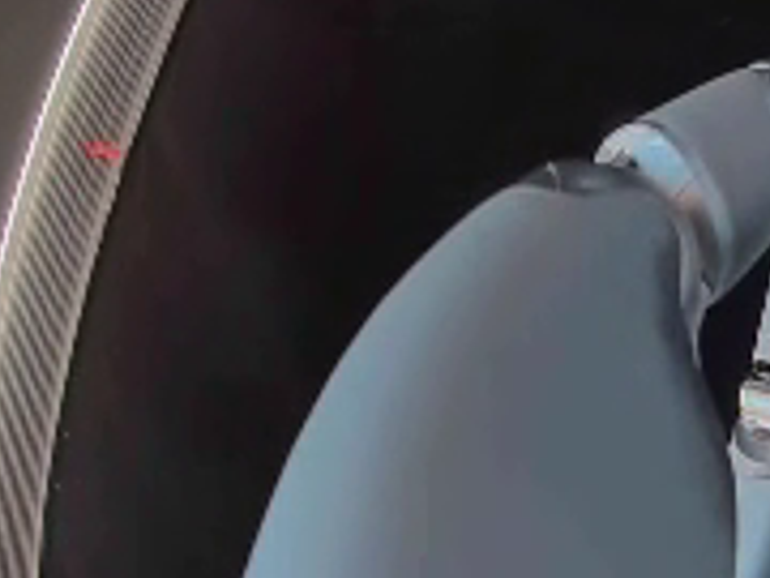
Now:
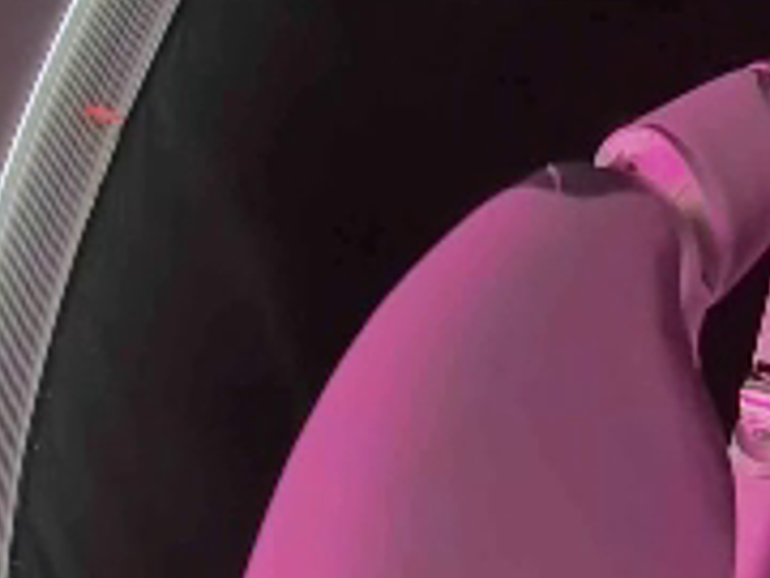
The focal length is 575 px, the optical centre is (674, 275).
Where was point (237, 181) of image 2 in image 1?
[239, 200]
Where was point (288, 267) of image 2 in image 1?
[294, 278]
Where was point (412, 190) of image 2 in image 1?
[412, 187]
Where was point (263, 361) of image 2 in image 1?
[274, 374]
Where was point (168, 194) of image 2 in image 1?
[173, 222]
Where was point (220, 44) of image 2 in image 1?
[215, 69]
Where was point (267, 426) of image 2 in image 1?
[282, 437]
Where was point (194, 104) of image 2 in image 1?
[193, 131]
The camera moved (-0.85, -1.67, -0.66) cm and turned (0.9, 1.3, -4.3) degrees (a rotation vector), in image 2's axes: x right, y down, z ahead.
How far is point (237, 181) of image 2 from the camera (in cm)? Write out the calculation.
Same point in image 1: (239, 200)
Lens distortion: too large to triangulate
Depth ≈ 74.3 cm
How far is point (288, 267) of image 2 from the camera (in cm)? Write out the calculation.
Same point in image 1: (294, 278)
Lens distortion: too large to triangulate
Depth ≈ 67.9 cm
